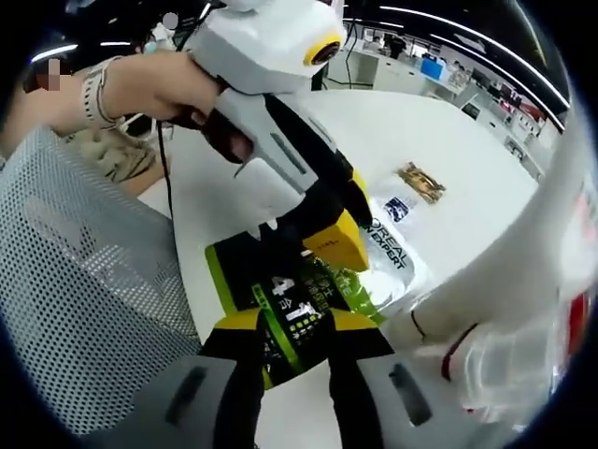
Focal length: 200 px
- closer one (the green-and-black sachet at <285, 309>, point <171, 264>): the green-and-black sachet at <285, 309>
- excess range of point <448, 145> relative to the silver sachet at <397, 257>: 6 inches
- point <336, 61> depth value: 96 inches
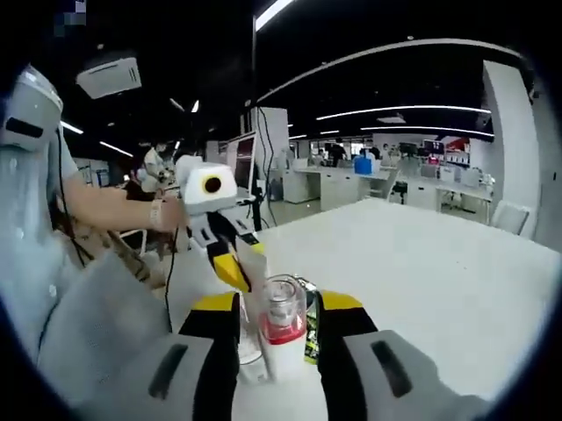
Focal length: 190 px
- closer one (point <295, 322>, the white tube at <255, 279>): point <295, 322>
- excess range of point <388, 223> relative to the pump bottle at <283, 338>: 22 inches
- point <296, 235> depth value: 25 inches
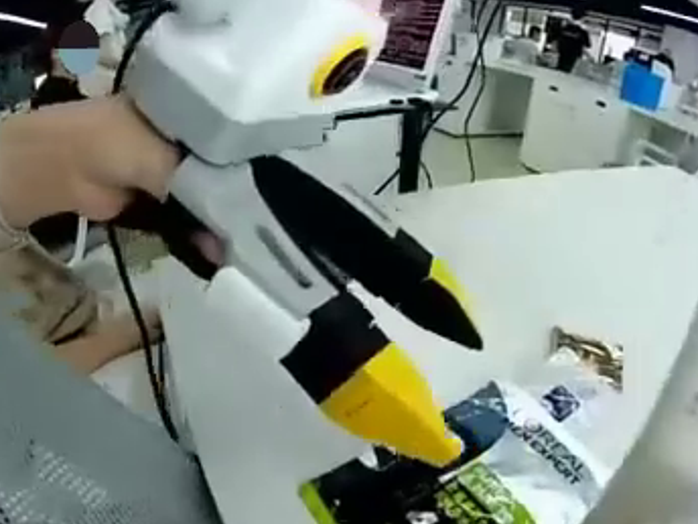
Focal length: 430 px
- closer one (point <502, 43>, point <522, 492>): point <522, 492>
- excess range of point <632, 254> relative to point <171, 494>: 9 inches
- point <498, 468> depth value: 8 inches
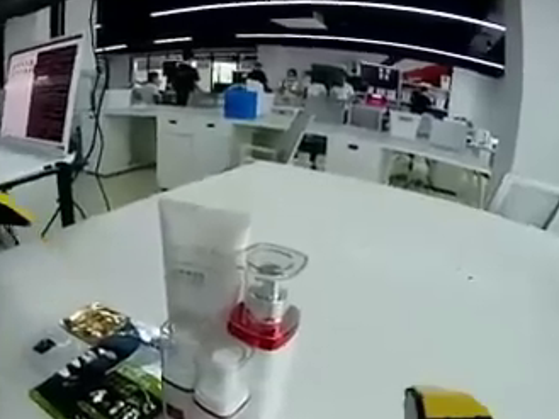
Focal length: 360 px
- closer one (the tall white tube at <203, 262>, point <114, 106>): the tall white tube at <203, 262>
- excess range of the green-black packet at <97, 402> relative to the red collar at <260, 314>: 2 inches
- point <170, 19> depth value: 192 inches
